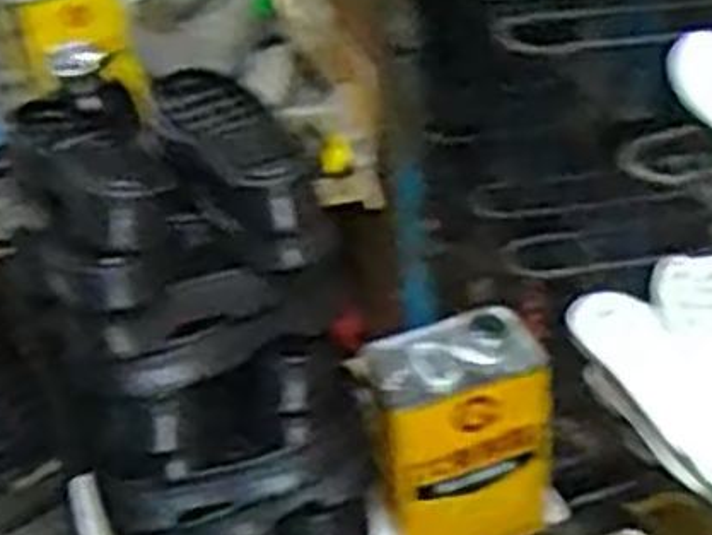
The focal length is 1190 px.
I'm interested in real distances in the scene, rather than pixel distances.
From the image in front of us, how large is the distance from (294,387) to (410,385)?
0.10 m

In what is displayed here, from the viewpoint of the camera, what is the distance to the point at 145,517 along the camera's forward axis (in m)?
1.08

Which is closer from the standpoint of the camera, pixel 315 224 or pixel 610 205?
pixel 315 224

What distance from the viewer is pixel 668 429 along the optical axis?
0.93 meters

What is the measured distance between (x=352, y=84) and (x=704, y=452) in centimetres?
55.4

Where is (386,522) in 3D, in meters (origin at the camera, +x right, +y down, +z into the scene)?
(0.030, 0.251, 1.162)

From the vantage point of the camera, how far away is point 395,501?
3.682 feet

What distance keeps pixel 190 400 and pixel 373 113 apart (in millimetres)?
370

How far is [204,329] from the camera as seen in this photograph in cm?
102.5

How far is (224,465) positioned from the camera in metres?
1.08

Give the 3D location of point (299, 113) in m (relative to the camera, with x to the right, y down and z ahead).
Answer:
(-0.056, -0.158, 1.262)

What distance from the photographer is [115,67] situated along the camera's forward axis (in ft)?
3.98

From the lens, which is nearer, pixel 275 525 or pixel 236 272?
pixel 236 272

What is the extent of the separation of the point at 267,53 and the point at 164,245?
0.41 m

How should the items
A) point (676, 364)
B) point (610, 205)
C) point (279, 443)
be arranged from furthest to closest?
point (610, 205) > point (279, 443) > point (676, 364)

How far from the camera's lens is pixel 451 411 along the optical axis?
106.6 cm

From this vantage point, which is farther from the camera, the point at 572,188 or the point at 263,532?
the point at 572,188

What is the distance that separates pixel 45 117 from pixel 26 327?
0.24m

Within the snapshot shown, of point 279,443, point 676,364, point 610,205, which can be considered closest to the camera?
point 676,364

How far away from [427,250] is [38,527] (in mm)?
541

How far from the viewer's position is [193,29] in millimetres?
1263

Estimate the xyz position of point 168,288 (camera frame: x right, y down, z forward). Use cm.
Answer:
(-15.1, 1.8, 99.5)

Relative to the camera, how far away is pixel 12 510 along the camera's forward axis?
4.666 feet
